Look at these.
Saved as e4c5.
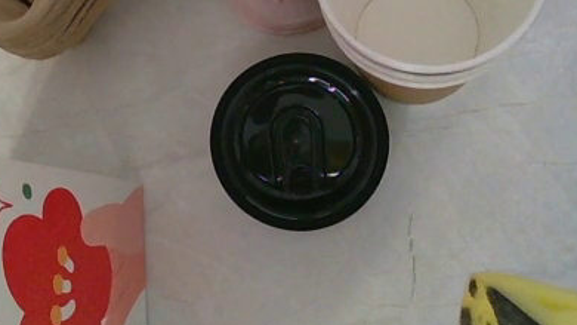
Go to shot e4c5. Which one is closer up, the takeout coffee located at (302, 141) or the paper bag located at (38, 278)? the paper bag
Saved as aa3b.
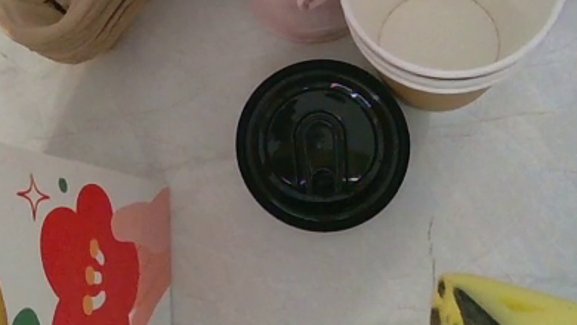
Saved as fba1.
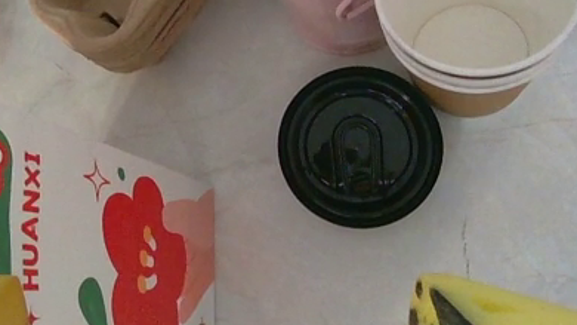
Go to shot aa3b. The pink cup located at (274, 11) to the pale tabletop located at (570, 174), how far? 7.1 inches
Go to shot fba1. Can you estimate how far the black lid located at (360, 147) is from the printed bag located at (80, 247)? 7.0 inches
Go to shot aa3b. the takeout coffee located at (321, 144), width 3.6 inches
